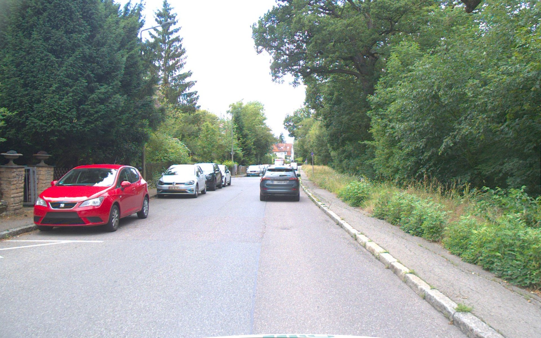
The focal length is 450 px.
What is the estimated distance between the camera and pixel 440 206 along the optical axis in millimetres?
9913

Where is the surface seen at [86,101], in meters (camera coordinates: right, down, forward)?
(-5.81, -1.90, 14.03)

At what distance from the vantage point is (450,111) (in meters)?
16.9

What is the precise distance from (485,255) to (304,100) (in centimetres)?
4821

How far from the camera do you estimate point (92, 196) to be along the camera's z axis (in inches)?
378

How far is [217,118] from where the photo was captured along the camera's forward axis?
60.8 meters

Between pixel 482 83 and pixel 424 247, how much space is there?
541cm

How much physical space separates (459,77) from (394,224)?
227 inches

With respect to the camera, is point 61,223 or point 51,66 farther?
point 51,66

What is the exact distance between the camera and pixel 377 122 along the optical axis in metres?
21.7

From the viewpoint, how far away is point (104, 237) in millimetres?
9302

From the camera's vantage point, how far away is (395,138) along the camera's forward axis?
21.9 meters

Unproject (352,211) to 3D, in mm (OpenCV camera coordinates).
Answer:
(2396, 1339, 14114)

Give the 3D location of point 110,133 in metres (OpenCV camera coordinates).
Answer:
(-5.77, -1.09, 15.97)

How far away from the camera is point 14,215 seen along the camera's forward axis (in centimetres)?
1172

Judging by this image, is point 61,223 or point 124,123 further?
point 124,123

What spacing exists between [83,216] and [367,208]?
8.63 meters

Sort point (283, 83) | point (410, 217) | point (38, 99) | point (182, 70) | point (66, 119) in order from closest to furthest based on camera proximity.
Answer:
point (410, 217) → point (38, 99) → point (66, 119) → point (283, 83) → point (182, 70)

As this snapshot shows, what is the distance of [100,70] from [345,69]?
2672 centimetres

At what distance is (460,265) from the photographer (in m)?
6.57

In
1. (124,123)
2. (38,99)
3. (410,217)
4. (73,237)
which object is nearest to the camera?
(73,237)

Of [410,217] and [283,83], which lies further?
[283,83]

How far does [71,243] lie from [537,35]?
9343 mm
